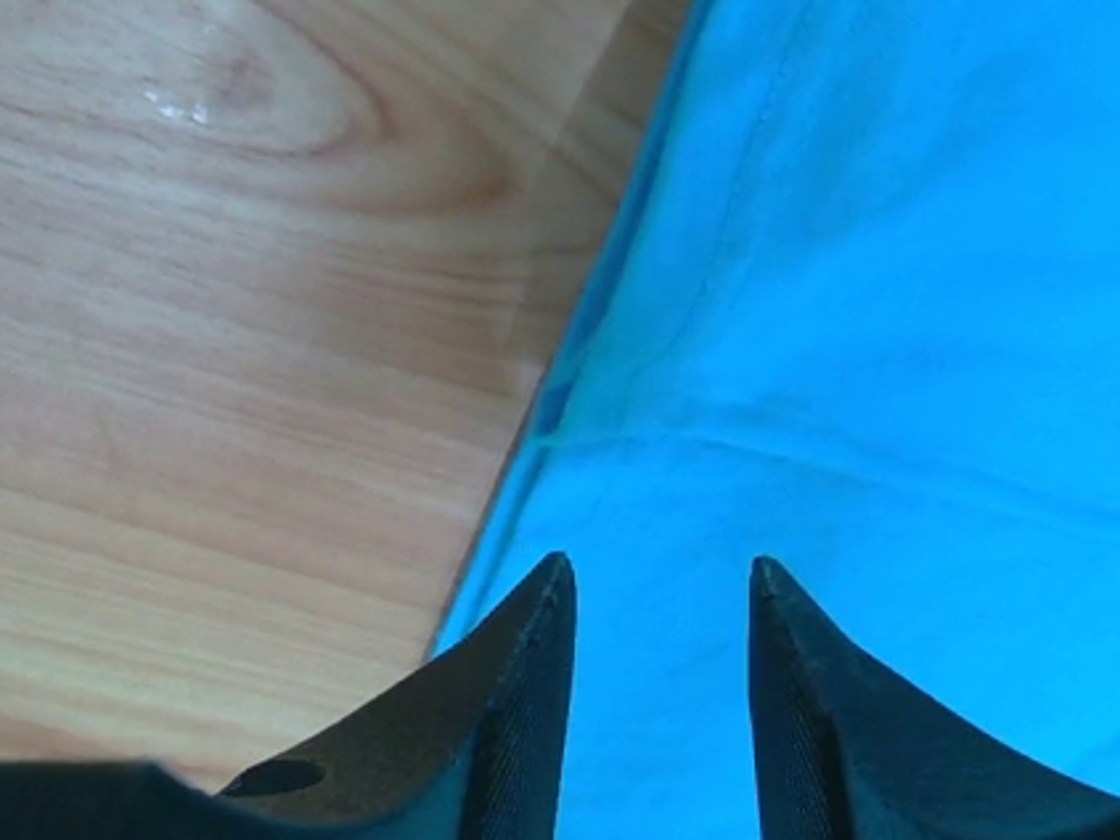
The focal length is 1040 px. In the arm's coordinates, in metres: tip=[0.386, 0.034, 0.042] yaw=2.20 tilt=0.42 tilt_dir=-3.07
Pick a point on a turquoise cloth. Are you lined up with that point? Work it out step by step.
Turquoise cloth: at (1039, 298)
Where the gripper would land: (620, 482)
Gap right in the image ≈ 0.071 m
Gap up in the image ≈ 0.028 m
Image right, in the arm's axes = (cos(yaw), sin(yaw)) = (cos(2.20), sin(2.20)) = (-0.589, 0.808)
Image up, in the arm's axes = (-sin(yaw), cos(yaw)) = (-0.808, -0.589)
Move = gap right × image right + gap up × image up = 0.071 × (-0.589, 0.808) + 0.028 × (-0.808, -0.589) = (-0.064, 0.041) m
New position = tip + move = (0.386, 0.034) + (-0.064, 0.041) = (0.322, 0.075) m
Distance to move = √((-0.064)² + 0.041²) = 0.076 m
Lined up (within 0.02 m)? 0.076 ≥ 0.02, so no
